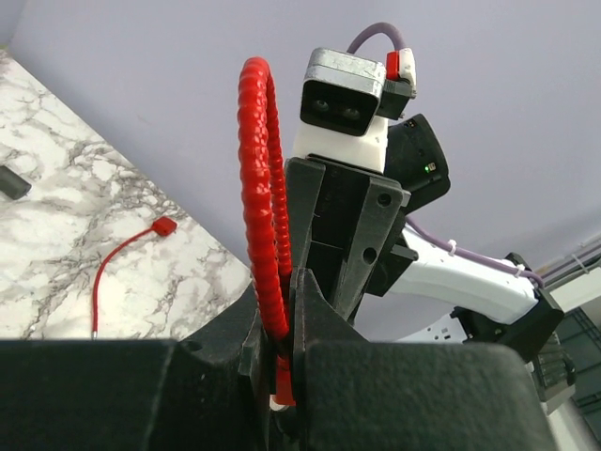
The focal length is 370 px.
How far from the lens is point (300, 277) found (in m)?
0.13

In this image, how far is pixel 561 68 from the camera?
57.7 cm

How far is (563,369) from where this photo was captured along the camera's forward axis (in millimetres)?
825

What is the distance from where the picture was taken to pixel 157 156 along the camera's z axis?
74.5 centimetres

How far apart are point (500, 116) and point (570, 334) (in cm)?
236.6

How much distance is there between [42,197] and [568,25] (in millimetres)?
827

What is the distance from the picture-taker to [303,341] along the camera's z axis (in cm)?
7.5

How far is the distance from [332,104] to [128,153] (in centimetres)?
66.6

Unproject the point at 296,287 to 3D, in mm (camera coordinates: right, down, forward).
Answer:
(-2, 18, 116)

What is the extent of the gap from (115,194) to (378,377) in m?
0.70

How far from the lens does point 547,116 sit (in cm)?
61.1

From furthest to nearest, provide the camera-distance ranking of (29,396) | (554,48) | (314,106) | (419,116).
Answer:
(554,48)
(419,116)
(314,106)
(29,396)

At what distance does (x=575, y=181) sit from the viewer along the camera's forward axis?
65.7 centimetres

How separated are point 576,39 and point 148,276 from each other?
30.02 inches

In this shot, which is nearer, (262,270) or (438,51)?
(262,270)

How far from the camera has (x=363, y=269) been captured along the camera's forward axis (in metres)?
0.21

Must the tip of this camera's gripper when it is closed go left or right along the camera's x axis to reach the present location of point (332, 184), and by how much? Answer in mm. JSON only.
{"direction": "right", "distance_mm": 24}

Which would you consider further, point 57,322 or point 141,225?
point 141,225

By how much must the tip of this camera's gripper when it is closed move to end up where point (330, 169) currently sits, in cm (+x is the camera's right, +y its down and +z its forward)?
(2.2, -5.5, 6.9)

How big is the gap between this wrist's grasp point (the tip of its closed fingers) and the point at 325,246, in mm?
87

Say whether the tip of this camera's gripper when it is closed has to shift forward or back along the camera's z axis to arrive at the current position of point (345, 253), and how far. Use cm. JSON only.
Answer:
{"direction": "forward", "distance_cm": 7.6}

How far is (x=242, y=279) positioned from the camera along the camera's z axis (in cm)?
77.0

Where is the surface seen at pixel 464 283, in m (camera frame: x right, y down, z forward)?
(0.169, 0.056, 0.386)

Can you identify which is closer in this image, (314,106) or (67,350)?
(67,350)

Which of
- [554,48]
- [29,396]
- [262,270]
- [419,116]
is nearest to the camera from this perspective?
[29,396]

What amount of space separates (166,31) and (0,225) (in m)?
0.41

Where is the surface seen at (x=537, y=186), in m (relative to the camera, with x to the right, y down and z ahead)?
(0.429, -0.080, 0.668)
